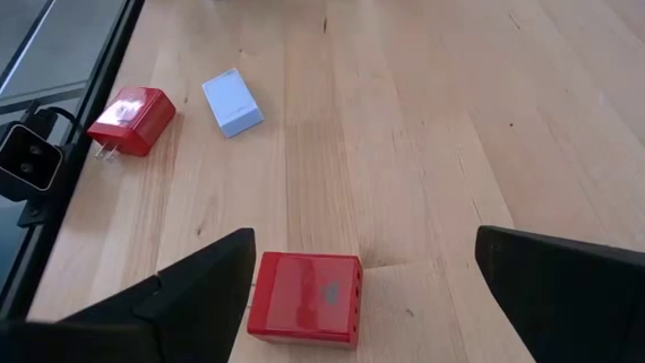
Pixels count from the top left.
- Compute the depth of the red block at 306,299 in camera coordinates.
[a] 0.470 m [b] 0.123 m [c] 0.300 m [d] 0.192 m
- [d] 0.192 m
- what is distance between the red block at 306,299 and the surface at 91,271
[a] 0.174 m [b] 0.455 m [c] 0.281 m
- [a] 0.174 m
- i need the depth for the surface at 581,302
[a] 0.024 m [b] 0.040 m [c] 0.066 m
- [c] 0.066 m
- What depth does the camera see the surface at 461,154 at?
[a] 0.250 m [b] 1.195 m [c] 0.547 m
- [a] 0.250 m
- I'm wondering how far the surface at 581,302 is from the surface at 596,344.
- 0.007 m
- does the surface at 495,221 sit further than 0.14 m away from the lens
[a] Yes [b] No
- [a] Yes
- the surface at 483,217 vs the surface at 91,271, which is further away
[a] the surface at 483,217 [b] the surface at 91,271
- [b] the surface at 91,271
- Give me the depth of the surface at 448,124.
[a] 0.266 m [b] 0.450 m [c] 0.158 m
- [a] 0.266 m
